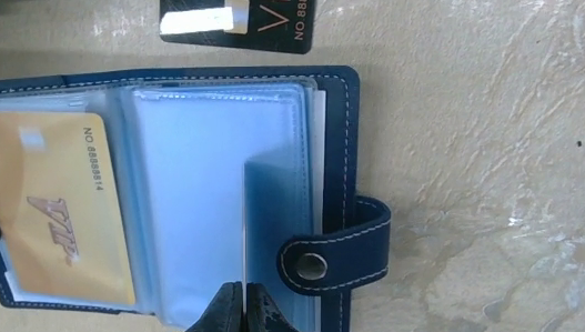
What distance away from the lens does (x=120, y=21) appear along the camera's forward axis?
0.568 ft

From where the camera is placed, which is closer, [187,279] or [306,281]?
[306,281]

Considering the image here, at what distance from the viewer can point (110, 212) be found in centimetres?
17.4

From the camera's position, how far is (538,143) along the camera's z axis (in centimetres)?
15.9

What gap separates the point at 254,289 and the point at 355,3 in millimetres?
94

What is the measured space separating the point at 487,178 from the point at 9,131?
6.39 inches

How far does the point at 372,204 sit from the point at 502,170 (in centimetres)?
4.3

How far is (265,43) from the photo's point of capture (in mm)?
166

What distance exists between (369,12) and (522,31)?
4.5 centimetres

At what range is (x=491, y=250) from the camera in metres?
0.170

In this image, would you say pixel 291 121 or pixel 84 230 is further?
pixel 84 230

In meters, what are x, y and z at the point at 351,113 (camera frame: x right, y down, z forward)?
(0.018, -0.016, 0.152)

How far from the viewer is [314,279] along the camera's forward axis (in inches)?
5.87

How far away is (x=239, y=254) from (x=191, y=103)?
5.5cm

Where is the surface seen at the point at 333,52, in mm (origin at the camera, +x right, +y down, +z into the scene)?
(13, -37, 163)

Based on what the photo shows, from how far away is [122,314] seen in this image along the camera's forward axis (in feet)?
0.675

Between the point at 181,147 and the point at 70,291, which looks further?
the point at 70,291

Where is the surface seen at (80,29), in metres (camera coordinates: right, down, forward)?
(-0.078, -0.050, 0.176)

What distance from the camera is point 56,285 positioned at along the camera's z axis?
0.622ft

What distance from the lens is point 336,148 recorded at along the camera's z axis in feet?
0.511

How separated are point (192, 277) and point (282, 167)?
5.8 cm
